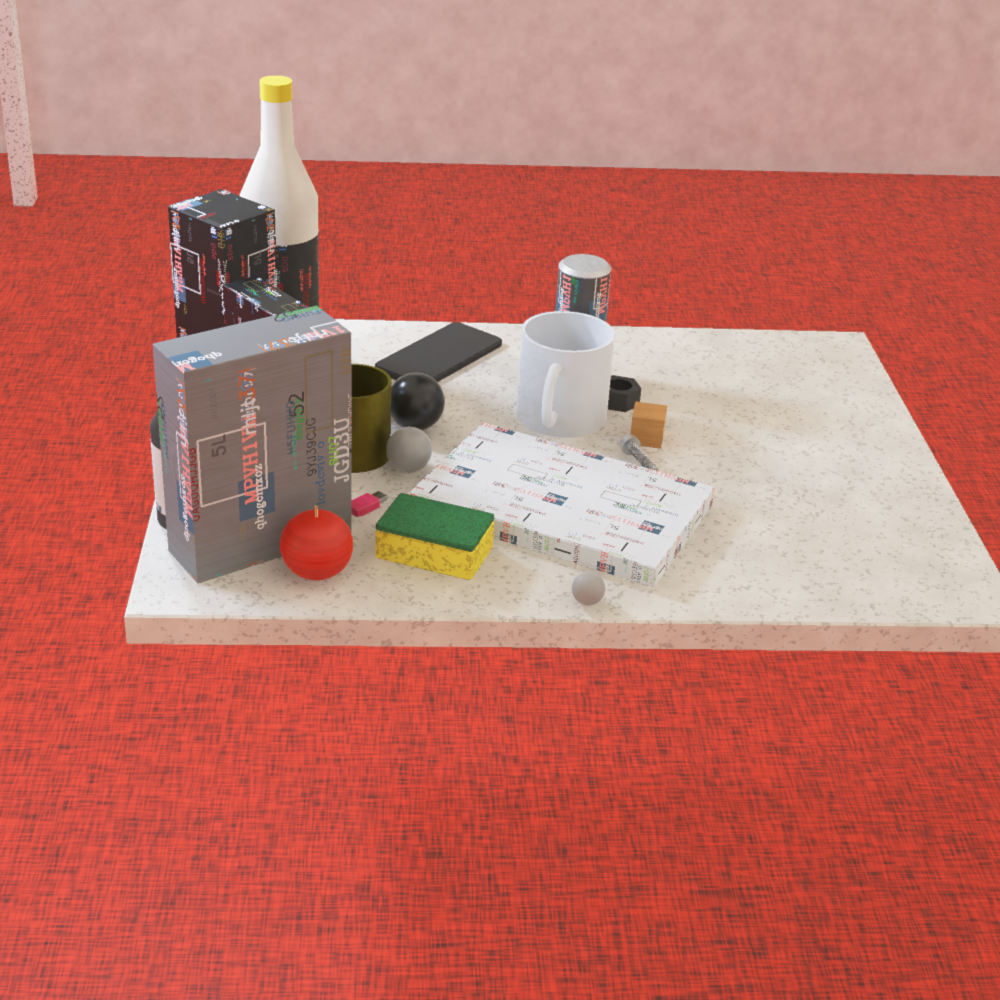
Depth of the phone at pixel x=441, y=352 from the viewer (m)? Use a full sentence.
=> From the lens, the phone at pixel x=441, y=352 is about 1.7 meters away.
Need to know if the mug at pixel x=564, y=377 is further from the camera than the box at pixel x=252, y=436. Write 1 for yes and 0 for no.
=> 1
Which is nearer to the camera, would you say: the point at x=292, y=282 or the point at x=465, y=576? Use a full sentence.
=> Of the point at x=292, y=282 and the point at x=465, y=576, the shallower in depth is the point at x=465, y=576.
Check: the ball at pixel x=409, y=449 nearer than 3 meters to camera? Write 1 for yes and 0 for no.
=> 1
